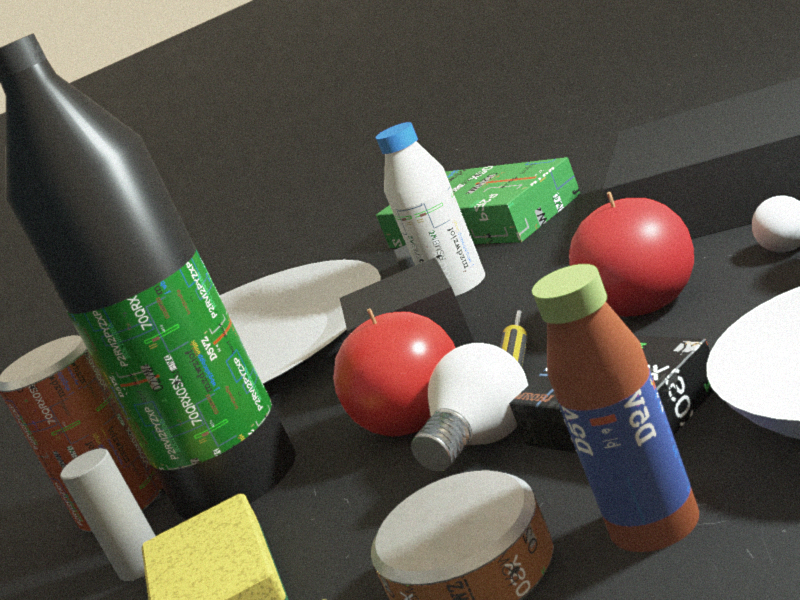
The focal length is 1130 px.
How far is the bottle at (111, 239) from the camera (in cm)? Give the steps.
Physical size ~ 31.1 cm
Edges: (6, 45), (254, 500)
Apparent size = sqrt((254 - 6)**2 + (500 - 45)**2) = 518 px
Distance = focal length * physical size / apparent size = 1130 * 31.1 / 518 = 67.8 cm
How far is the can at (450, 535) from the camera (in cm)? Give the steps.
Physical size ~ 8.5 cm
Edges: (376, 535), (550, 535)
Apparent size = 550 - 376 = 174 px
Distance = focal length * physical size / apparent size = 1130 * 8.5 / 174 = 55.2 cm
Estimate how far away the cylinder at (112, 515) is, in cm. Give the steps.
Physical size ~ 3.0 cm
Edges: (91, 527), (136, 502)
Apparent size = sqrt((136 - 91)**2 + (527 - 502)**2) = 51 px
Distance = focal length * physical size / apparent size = 1130 * 3.0 / 51 = 66.5 cm
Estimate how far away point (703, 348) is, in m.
0.618
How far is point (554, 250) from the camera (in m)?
0.911
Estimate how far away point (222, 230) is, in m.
1.408
